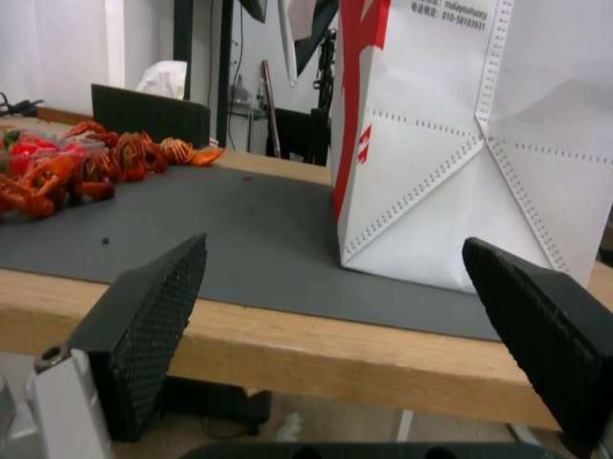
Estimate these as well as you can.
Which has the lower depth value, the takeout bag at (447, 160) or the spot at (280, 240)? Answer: the takeout bag at (447, 160)
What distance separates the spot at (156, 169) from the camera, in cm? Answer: 45.1 centimeters
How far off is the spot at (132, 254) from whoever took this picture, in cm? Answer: 22.5 centimeters
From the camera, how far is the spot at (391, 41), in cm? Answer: 22.2 centimeters
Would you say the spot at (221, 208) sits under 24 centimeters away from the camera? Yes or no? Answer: no
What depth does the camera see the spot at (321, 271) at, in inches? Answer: 9.5 inches
